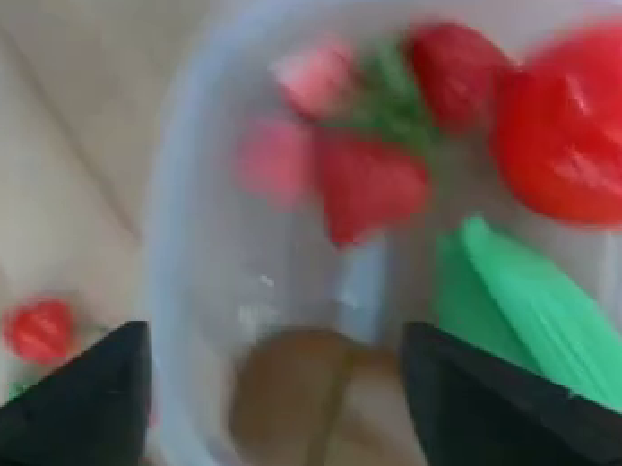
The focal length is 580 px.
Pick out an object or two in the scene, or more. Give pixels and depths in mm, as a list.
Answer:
- tupperware (187,215): 203 mm

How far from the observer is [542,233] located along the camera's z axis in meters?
0.195

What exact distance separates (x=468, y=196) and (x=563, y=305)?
66 millimetres

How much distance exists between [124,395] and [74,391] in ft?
0.034

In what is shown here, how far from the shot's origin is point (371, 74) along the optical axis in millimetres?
172

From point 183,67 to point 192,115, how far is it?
0.017 meters

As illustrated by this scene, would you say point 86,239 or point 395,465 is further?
point 86,239

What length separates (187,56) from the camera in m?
0.201

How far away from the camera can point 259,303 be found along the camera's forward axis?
203 millimetres

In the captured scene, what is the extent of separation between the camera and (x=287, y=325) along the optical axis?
203mm

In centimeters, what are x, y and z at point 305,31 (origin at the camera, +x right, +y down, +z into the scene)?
(-0.2, -6.7, 19.8)

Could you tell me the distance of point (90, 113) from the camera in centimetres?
20.6

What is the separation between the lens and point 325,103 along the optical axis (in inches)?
6.83

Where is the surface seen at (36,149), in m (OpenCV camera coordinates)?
(-0.103, -0.032, 0.209)

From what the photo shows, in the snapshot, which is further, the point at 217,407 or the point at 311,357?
the point at 217,407

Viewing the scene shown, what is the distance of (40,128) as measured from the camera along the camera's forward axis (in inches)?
8.20

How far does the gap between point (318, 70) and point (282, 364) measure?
0.086 m
